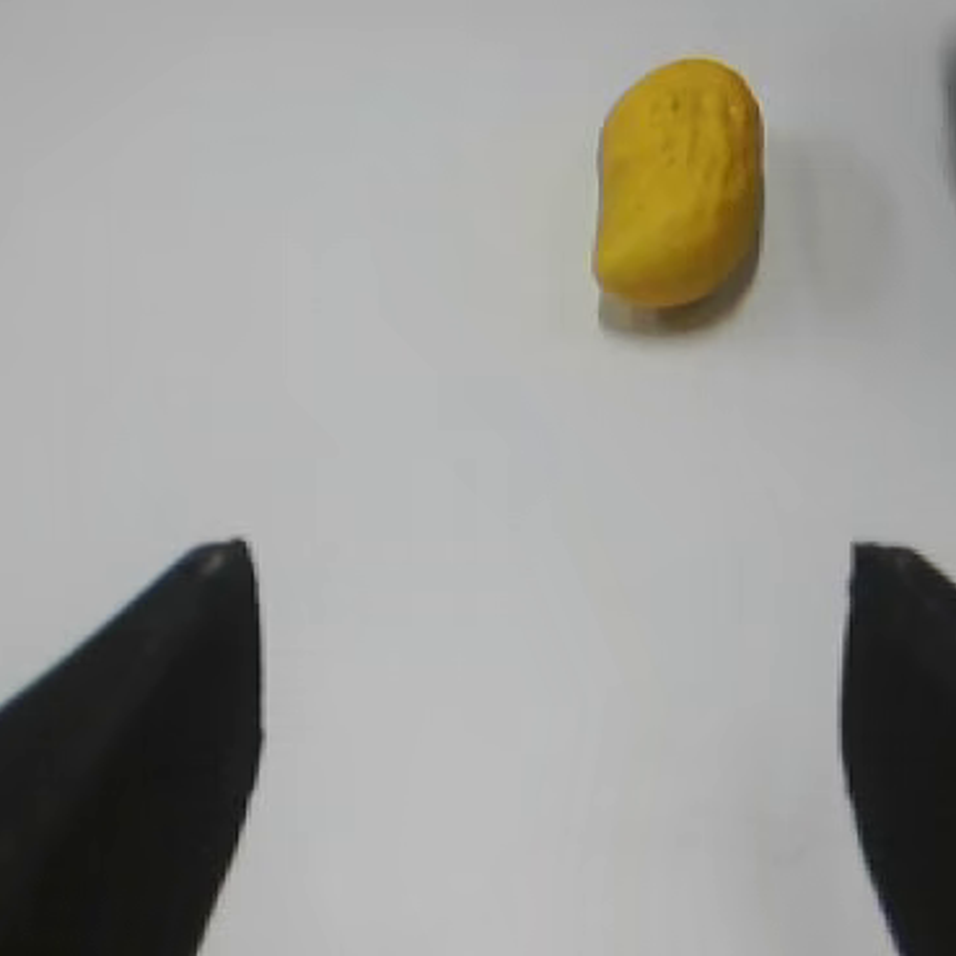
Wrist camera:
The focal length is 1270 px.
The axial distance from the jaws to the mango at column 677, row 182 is 13 inches.
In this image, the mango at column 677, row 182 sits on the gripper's right.
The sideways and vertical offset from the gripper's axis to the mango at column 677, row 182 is 2 inches to the right and 2 inches down.
